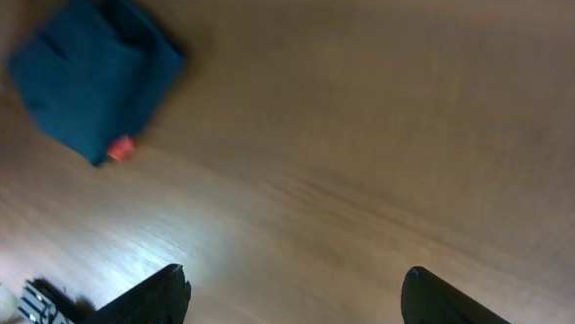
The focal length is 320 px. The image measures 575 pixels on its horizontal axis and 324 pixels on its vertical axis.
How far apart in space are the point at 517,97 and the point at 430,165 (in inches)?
4.34

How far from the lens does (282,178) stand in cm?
42.5

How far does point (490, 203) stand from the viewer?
1.066 feet

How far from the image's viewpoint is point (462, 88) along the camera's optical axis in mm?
347

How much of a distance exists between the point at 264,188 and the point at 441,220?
221 mm

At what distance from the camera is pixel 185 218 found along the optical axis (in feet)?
1.58

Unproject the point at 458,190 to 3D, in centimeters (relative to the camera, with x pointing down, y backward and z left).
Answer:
(3.1, -33.9, -18.4)

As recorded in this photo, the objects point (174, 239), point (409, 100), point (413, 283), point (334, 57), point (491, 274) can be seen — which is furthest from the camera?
point (174, 239)

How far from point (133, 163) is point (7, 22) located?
1.802 ft

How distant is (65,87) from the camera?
501 mm

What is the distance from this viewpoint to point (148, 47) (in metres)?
0.48

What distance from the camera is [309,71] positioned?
424 millimetres

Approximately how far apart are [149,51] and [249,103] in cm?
17.5

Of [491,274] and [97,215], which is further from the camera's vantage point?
[97,215]

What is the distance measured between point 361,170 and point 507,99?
0.557ft

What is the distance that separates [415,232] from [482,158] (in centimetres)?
10.7

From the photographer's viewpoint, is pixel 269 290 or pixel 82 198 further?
pixel 82 198

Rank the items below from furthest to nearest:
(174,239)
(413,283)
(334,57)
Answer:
(174,239) > (334,57) > (413,283)

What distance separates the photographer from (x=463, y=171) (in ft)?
1.11

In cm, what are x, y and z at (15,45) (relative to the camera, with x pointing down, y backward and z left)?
(-26.0, -72.4, 60.9)

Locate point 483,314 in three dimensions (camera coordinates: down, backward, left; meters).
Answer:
(0.031, -0.063, -0.040)

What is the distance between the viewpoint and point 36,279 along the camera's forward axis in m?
0.61
